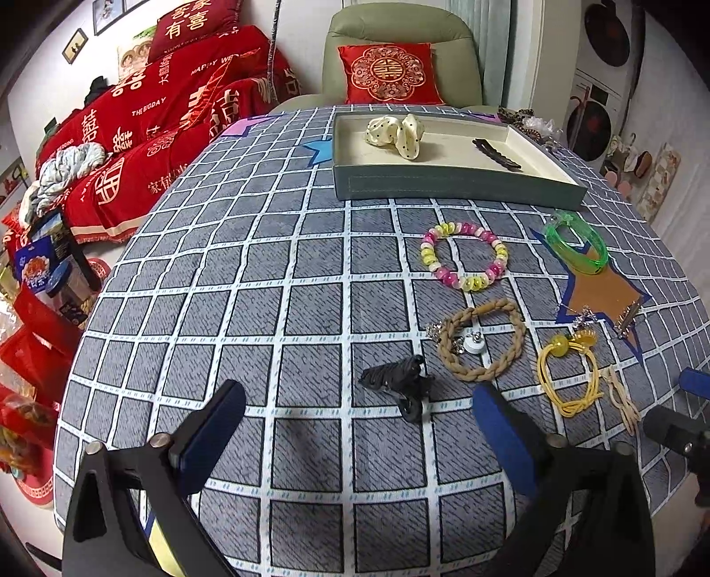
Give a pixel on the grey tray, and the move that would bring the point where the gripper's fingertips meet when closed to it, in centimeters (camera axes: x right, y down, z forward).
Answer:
(443,184), offset (7.9, -14.4, 9.5)

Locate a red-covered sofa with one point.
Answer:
(147, 132)

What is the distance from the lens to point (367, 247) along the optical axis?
19.7cm

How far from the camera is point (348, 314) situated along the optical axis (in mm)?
163

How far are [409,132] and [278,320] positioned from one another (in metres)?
0.248

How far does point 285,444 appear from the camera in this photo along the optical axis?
11.9cm

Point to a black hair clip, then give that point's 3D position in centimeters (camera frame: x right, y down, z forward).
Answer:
[399, 384], at (1.8, 3.4, 11.3)

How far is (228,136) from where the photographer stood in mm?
410

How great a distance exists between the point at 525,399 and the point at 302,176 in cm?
28.6

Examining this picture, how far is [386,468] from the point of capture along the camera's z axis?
4.37 inches

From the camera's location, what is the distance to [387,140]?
10.84 inches

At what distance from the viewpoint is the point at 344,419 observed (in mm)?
126

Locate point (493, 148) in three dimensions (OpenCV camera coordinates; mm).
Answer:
(189, -216, 304)

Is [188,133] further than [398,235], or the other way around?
[188,133]

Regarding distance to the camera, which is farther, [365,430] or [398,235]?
[398,235]

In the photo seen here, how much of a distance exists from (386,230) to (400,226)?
13 millimetres

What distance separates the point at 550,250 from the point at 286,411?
242 millimetres

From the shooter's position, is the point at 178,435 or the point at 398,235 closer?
the point at 178,435

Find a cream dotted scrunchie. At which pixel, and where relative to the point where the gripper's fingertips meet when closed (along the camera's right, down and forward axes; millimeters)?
[396, 132], offset (43, -223, 128)

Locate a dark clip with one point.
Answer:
(495,153)

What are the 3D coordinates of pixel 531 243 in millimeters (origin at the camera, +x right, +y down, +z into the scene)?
(153, -53, 203)

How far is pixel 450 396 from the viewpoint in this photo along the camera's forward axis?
0.131 metres

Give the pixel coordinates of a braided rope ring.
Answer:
[481,339]
